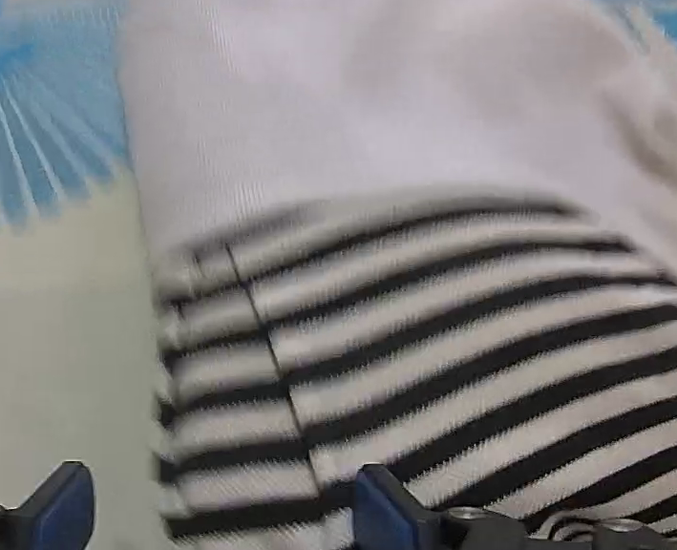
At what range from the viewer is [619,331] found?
0.206 metres

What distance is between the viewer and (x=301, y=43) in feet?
0.781

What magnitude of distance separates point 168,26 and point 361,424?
16.2 cm

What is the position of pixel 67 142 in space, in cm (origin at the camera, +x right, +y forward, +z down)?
(-12.7, 31.3, -6.4)

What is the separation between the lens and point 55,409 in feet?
0.783

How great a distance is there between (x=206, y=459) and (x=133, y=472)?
2.95 inches

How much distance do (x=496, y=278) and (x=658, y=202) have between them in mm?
102

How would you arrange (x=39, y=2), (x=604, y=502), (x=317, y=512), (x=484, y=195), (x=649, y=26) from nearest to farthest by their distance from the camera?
(x=317, y=512)
(x=604, y=502)
(x=484, y=195)
(x=39, y=2)
(x=649, y=26)

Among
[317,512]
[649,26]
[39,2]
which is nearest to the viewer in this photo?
[317,512]

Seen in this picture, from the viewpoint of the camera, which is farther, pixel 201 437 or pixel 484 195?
pixel 484 195

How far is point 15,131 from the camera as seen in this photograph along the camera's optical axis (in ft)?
1.026

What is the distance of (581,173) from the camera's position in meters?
0.250

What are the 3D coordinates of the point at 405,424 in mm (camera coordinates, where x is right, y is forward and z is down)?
(17, 175, 37)

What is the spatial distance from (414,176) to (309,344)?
67mm

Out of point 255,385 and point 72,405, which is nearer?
point 255,385

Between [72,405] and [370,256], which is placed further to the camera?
[72,405]

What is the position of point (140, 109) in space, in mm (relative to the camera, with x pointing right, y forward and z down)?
(-66, 229, -57)

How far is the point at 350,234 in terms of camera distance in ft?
0.649

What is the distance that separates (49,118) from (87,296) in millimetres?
109

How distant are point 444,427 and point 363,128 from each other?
0.098 meters

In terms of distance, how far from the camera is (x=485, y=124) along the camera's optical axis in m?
0.242

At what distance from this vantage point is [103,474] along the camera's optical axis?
22.9cm

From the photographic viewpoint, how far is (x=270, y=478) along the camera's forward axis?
0.165 meters
